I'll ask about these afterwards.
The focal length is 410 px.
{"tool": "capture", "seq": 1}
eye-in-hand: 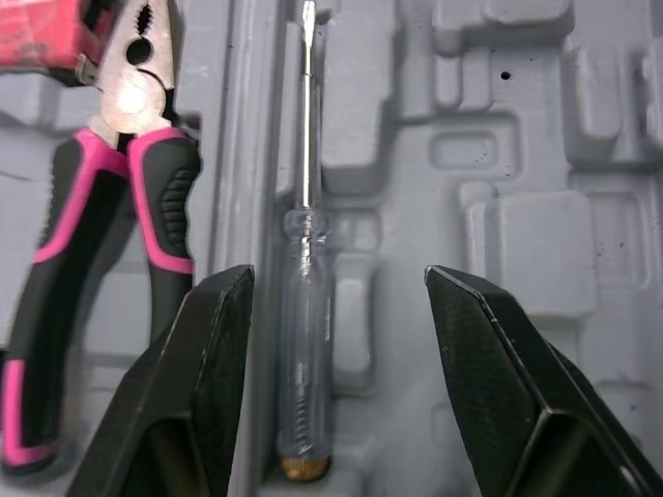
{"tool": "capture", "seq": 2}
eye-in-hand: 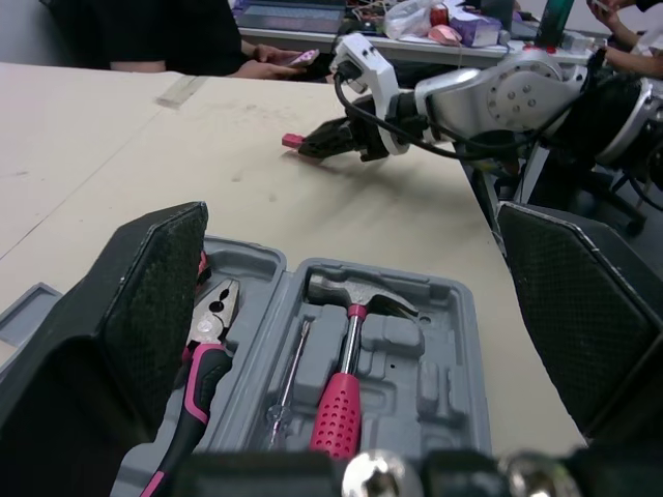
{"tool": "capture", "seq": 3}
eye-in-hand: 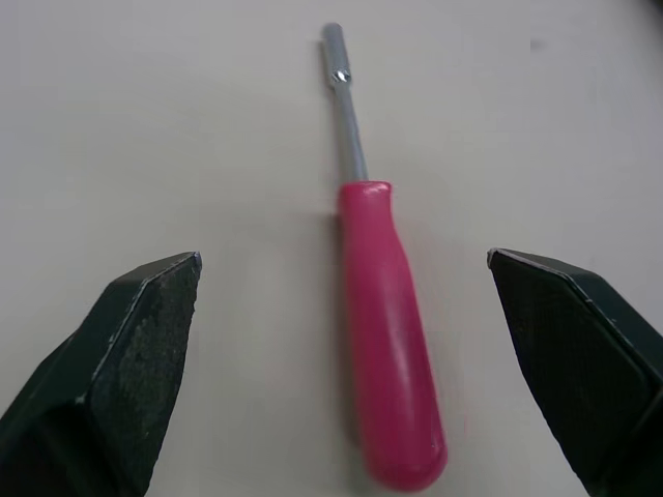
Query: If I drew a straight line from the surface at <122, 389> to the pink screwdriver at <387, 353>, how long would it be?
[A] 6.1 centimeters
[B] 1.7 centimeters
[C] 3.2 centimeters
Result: [A] 6.1 centimeters
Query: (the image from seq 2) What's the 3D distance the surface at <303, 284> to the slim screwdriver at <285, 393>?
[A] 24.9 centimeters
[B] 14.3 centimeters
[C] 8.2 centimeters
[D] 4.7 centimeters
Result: [C] 8.2 centimeters
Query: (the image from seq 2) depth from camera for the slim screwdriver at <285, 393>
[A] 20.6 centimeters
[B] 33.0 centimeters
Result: [A] 20.6 centimeters
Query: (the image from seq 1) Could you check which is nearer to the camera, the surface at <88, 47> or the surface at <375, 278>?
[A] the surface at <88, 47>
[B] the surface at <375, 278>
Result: [B] the surface at <375, 278>
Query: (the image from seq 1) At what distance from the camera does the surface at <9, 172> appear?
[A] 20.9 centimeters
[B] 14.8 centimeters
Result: [B] 14.8 centimeters
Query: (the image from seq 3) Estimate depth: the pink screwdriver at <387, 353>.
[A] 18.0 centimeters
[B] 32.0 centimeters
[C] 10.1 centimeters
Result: [C] 10.1 centimeters
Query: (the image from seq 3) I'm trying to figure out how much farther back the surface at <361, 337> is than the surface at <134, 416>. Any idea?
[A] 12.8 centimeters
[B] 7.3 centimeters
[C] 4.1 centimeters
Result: [C] 4.1 centimeters
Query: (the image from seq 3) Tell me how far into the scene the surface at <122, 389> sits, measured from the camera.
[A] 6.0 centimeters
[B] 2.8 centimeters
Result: [A] 6.0 centimeters
